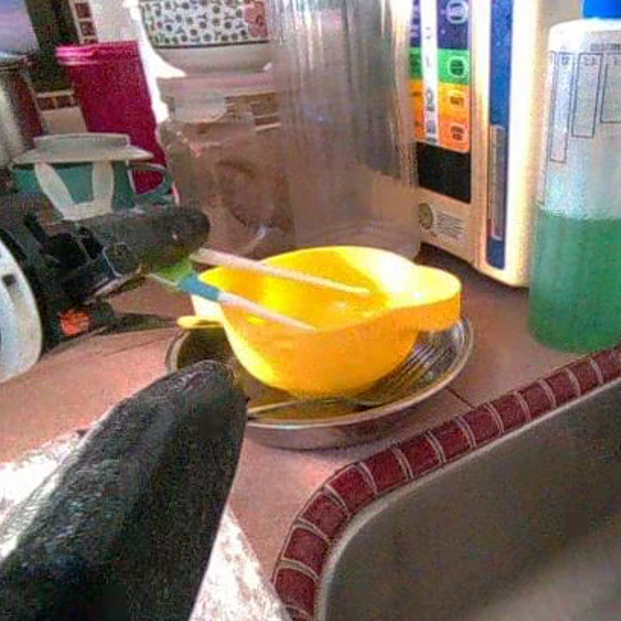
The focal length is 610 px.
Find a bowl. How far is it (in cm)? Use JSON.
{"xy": [366, 335], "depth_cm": 28.2}
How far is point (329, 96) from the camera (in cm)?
40.7
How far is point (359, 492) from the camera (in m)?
0.280
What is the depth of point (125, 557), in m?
0.062
